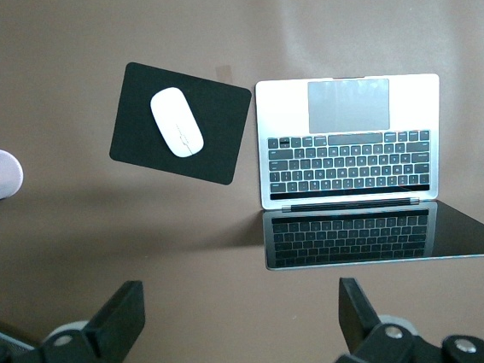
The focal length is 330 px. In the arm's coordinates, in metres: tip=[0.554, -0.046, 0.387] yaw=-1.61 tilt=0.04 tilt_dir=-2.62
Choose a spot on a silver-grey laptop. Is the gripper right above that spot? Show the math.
Silver-grey laptop: at (346, 145)
Where the gripper would land: (252, 170)
Error right in the image: about 0.156 m
Error up in the image: about 0.039 m
Image right, in the arm's axes = (cos(yaw), sin(yaw)) = (cos(-1.61), sin(-1.61)) = (-0.039, -0.999)
Image up, in the arm's axes = (-sin(yaw), cos(yaw)) = (0.999, -0.039)
Move = error right * image right + error up * image up = 0.156 * (-0.039, -0.999) + 0.039 * (0.999, -0.039) = (0.033, -0.157) m
Goal = tip + move = (0.554, -0.046) + (0.033, -0.157) = (0.587, -0.203) m
Length of the move = sqrt(0.033^2 + (-0.157)^2) = 0.160 m
Lined up (within 0.02 m)? 0.160 >= 0.02, so no
